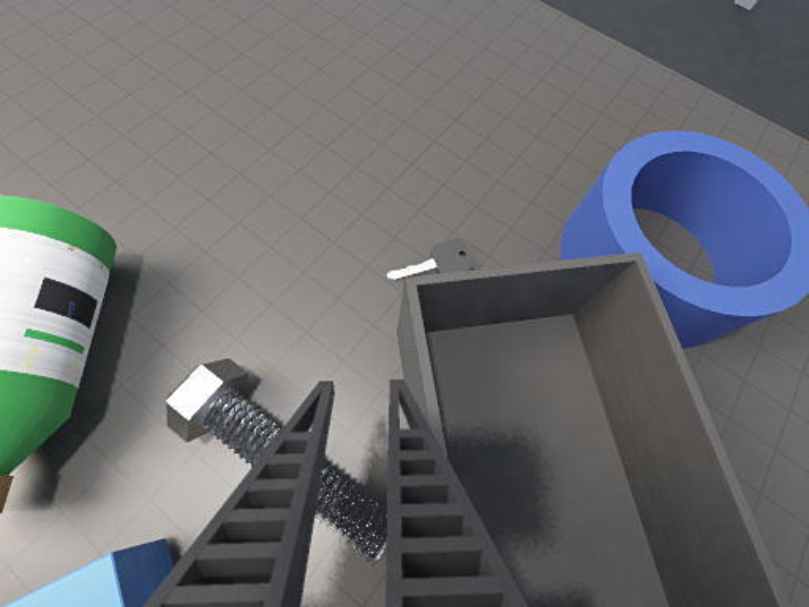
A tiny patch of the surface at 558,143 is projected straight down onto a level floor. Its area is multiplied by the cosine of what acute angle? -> 0 deg
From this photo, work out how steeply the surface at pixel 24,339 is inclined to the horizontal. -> 49 deg
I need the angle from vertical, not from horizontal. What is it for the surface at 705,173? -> 0 deg
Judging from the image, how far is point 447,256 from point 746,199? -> 16 centimetres
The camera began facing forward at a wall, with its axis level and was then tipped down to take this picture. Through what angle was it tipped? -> 67 deg
